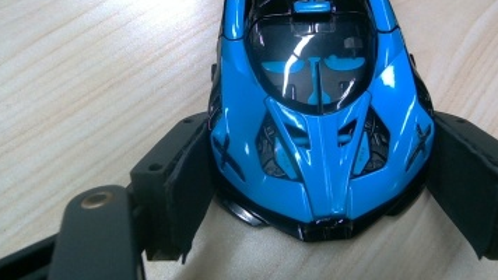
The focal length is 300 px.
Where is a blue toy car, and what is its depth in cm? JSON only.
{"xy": [321, 108], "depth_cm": 8.2}
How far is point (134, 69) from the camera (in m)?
0.13
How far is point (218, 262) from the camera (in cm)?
9.2
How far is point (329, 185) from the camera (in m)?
0.08
